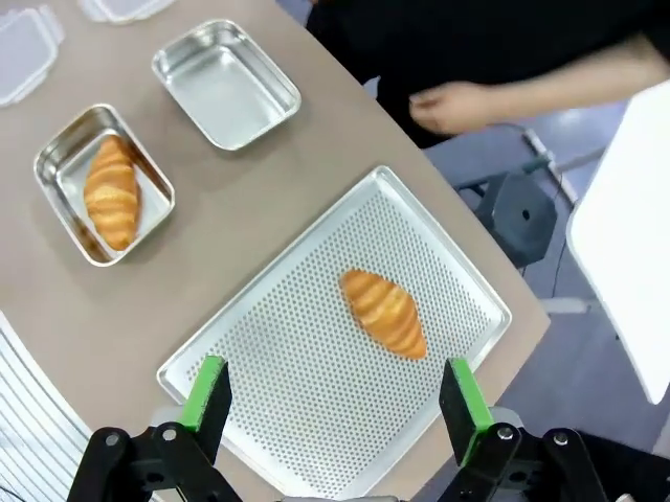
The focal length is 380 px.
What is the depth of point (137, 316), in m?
0.41
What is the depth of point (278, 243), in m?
0.47
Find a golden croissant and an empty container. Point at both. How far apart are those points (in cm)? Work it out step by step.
Golden croissant: pixel (384, 312), depth ~ 44.3 cm
Empty container: pixel (227, 85), depth ~ 47.2 cm
Difference across the image ~ 36.7 cm
Depth difference = 47.2 - 44.3 = 2.9 cm
Straight-line distance = sqrt(difference across the image**2 + depth difference**2) = sqrt(36.7**2 + 2.9**2) = 36.8 cm
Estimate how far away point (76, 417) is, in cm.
47.6
